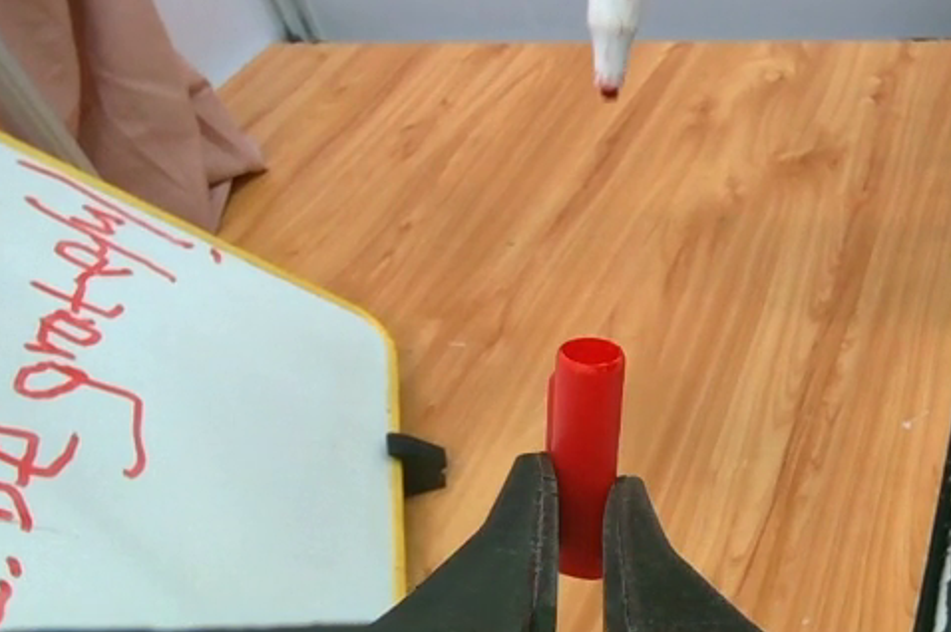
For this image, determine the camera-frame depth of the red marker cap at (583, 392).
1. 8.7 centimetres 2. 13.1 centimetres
2.
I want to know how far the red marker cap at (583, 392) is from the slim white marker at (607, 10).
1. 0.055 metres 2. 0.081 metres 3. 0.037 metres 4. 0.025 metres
1.
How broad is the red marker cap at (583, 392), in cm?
1.0 centimetres
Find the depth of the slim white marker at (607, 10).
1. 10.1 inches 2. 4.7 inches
2.
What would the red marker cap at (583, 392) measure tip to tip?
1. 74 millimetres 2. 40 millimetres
2.
